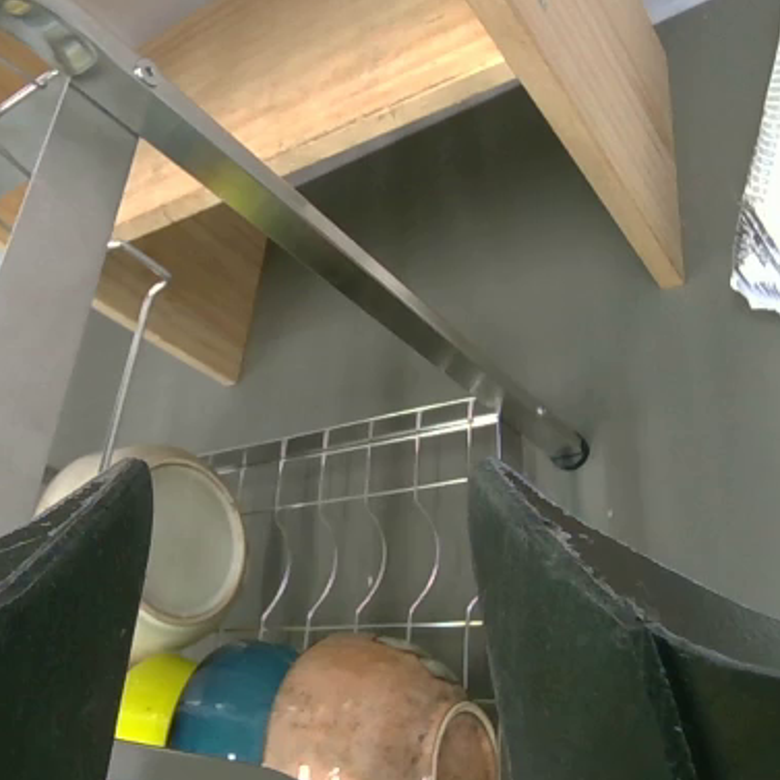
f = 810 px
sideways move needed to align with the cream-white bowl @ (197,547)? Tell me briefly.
8.0 centimeters to the left or so.
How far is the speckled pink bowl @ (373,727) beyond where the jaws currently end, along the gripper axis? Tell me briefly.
Roughly 1.9 centimeters ahead of the tips.
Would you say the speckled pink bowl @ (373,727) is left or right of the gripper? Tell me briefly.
Right, that's it.
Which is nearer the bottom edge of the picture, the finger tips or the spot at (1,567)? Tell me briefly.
The spot at (1,567) is closer to the bottom edge than the finger tips.
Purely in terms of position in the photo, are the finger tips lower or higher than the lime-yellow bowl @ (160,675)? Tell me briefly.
In the photo, the finger tips appear higher than the lime-yellow bowl @ (160,675).
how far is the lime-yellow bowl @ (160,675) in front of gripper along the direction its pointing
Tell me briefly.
Something like 8.1 centimeters.
